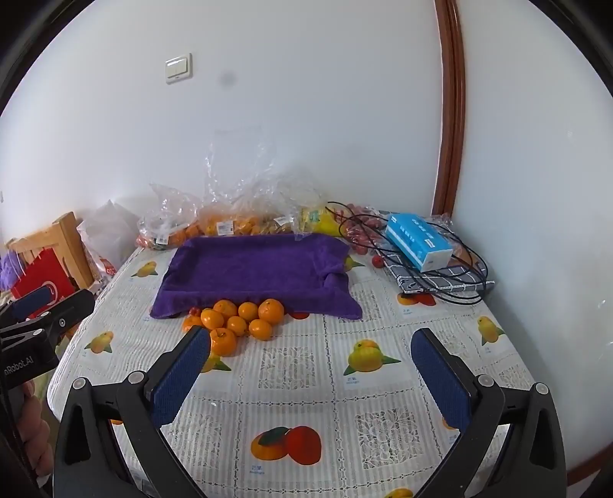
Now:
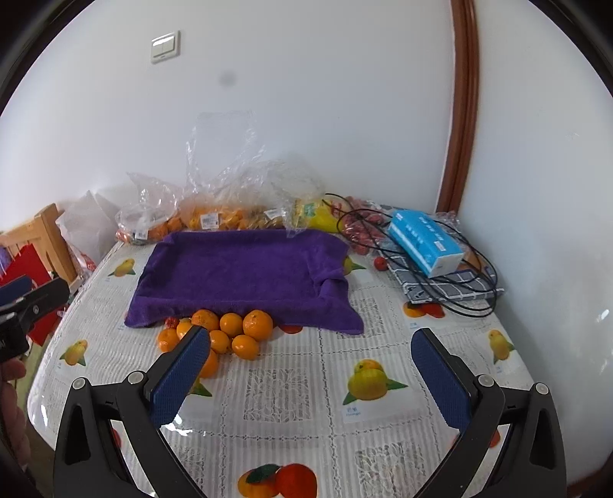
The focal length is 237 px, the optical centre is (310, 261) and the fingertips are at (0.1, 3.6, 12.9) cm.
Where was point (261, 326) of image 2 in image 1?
[274, 311]
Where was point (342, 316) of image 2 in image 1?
[343, 303]
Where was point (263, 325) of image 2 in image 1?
[275, 311]
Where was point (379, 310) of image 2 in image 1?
[376, 300]
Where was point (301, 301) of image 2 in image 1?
[308, 291]
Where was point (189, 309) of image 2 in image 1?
[211, 300]
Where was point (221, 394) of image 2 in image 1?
[239, 368]
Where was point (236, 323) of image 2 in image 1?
[252, 310]
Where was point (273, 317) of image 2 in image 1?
[284, 305]
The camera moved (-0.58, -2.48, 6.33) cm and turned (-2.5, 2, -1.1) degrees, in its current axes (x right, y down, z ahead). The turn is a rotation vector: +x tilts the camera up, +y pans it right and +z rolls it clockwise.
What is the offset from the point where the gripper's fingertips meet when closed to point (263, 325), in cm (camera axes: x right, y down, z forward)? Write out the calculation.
In image 1: (275, 311)
Lens distortion: too large to triangulate
Estimated depth: about 30.4 cm
Right of the camera: about -6.3 cm
Down from the camera: about 8.7 cm
Offset = (right, down, depth) - fingertips = (-6.3, 8.7, 30.4) - (0.1, 3.6, 12.9) = (-6.4, 5.1, 17.5) cm
Would the fingertips close on that exact spot? no
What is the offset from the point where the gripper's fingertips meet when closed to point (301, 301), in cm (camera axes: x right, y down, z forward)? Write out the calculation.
In image 1: (308, 291)
Lens distortion: small
With the camera's turn undone = (308, 291) rotated by (2.5, -2, 1.1) degrees = (299, 280)
Disparity in y = 280 - 301 = -21 px
Pixels from centre = 280 - 261 = 19 px
Depth = (focal length * move down - pixels from centre * move ahead) / disparity = (237 * (-2.48) - 19 * 6.33) / (-21) = (-587.76 - 120.27) / (-21) = -708.03 / (-21) = 33.7 cm
Right of the camera = (x - centre x) * depth / focal length = (301 - 310) * 33.7 / 237 = -1.3 cm
Down from the camera = (y - centre y) * depth / focal length = (301 - 261) * 33.7 / 237 = 5.7 cm
Offset = (right, down, depth) - fingertips = (-1.3, 5.7, 33.7) - (0.1, 3.6, 12.9) = (-1.4, 2.1, 20.8) cm
Would the fingertips close on that exact spot? no
